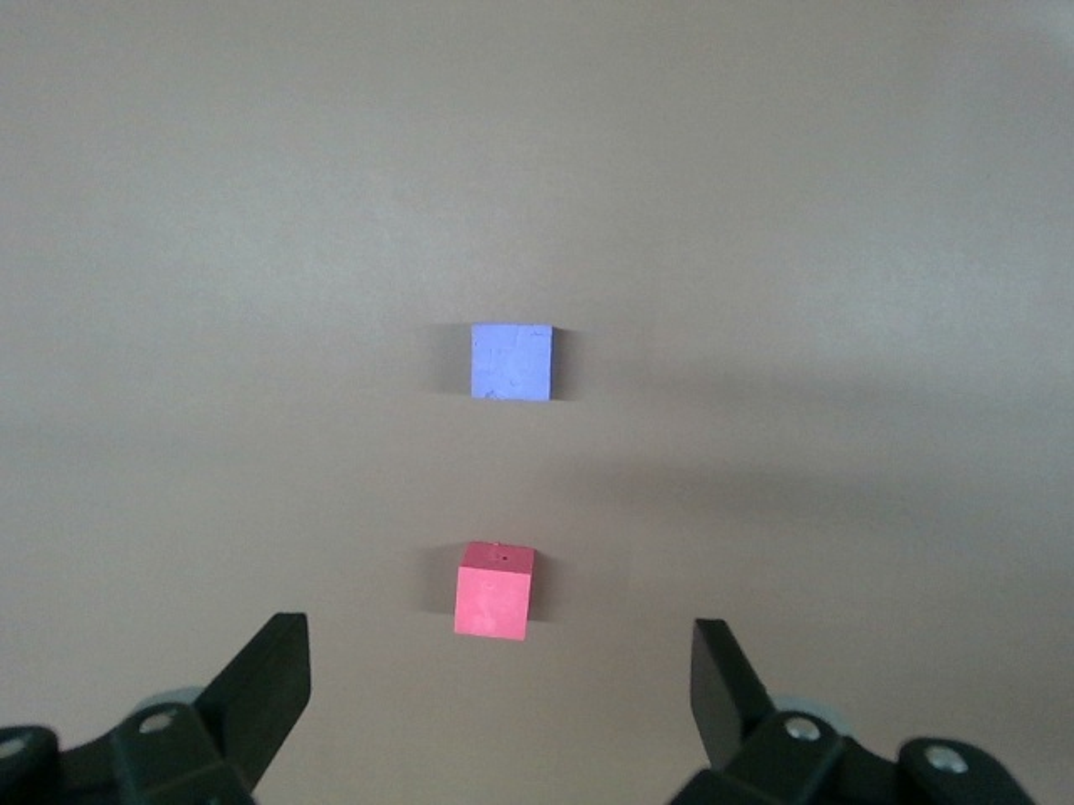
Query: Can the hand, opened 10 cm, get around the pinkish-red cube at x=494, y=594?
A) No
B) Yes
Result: B)
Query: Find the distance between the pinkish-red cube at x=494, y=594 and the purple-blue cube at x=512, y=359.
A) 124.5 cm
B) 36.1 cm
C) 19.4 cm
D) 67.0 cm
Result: C)
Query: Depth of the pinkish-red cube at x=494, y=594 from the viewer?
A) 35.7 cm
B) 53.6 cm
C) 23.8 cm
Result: B)
